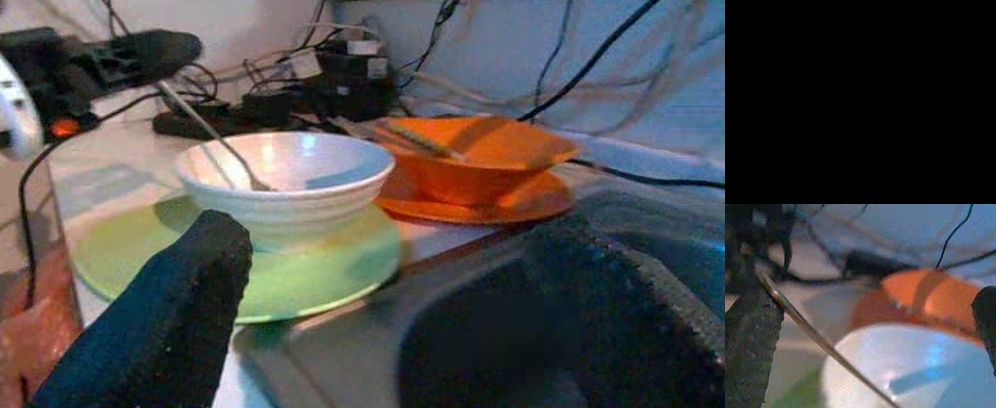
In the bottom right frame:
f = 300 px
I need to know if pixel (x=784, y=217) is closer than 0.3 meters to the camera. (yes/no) No
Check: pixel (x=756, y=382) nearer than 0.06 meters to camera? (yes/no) No
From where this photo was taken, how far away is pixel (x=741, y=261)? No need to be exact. 0.40 meters
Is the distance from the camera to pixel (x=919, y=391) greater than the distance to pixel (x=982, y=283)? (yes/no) No
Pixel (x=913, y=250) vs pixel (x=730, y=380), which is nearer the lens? Pixel (x=730, y=380)
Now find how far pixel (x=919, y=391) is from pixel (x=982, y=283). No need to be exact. 0.35 meters
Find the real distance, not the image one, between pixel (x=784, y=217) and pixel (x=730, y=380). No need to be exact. 0.53 meters
